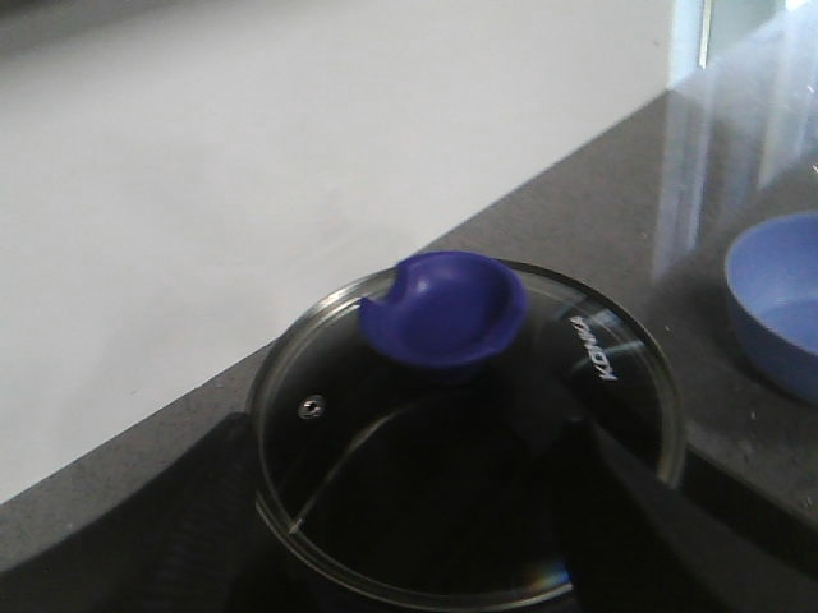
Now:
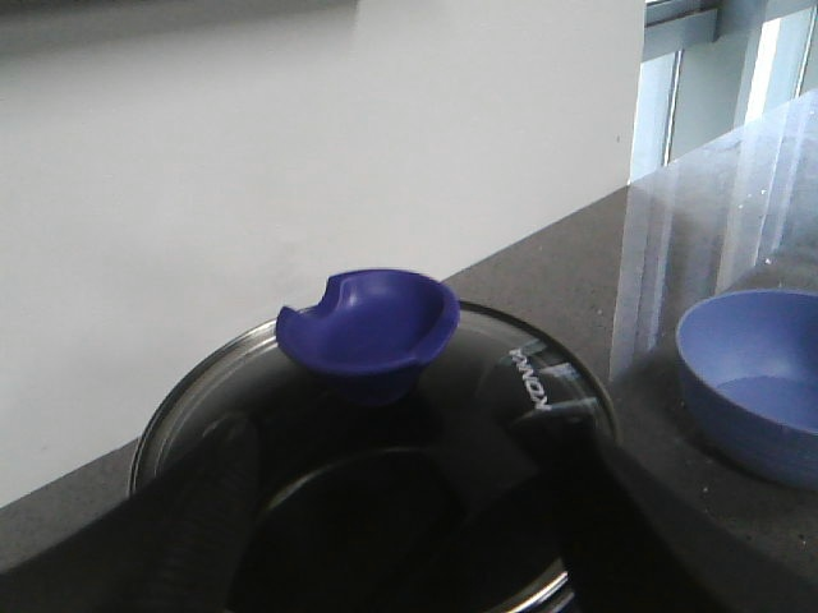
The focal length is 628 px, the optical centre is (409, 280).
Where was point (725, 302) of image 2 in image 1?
[772, 230]
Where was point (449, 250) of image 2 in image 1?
[488, 179]
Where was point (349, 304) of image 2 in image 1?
[419, 289]
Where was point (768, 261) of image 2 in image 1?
[815, 168]
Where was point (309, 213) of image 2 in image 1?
[352, 159]
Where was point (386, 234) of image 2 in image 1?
[426, 170]
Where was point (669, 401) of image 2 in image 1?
[713, 325]
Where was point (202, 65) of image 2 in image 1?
[239, 24]
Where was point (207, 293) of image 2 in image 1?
[262, 246]
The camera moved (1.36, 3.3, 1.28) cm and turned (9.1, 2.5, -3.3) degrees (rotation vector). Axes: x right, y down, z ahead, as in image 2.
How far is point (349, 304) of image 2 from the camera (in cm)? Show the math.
Same point in image 1: (419, 289)
Lens distortion: small
Without the rotation = (419, 289) rotated by (-9.1, -2.5, 3.3) degrees = (388, 390)
Parallax in y = 390 − 304 = 86 px
Pixels from centre = 390 − 280 = 110 px
Depth = (focal length × move down − pixels from centre × move ahead) ÷ parallax = (628 × 3.3 − 110 × 1.28) ÷ 86 = (2072.4 − 140.8) ÷ 86 = 1931.6 ÷ 86 = 22.5 cm
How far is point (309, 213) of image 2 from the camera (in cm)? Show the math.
Same point in image 1: (352, 159)
Lens distortion: small
Without the rotation = (352, 159) rotated by (-9.1, -2.5, 3.3) degrees = (330, 256)
Parallax in y = 256 − 213 = 43 px
Pixels from centre = 256 − 280 = -24 px
Depth = (focal length × move down − pixels from centre × move ahead) ÷ parallax = (628 × 3.3 − (-24) × 1.28) ÷ 43 = (2072.4 − (-30.72)) ÷ 43 = 2103.12 ÷ 43 = 48.9 cm
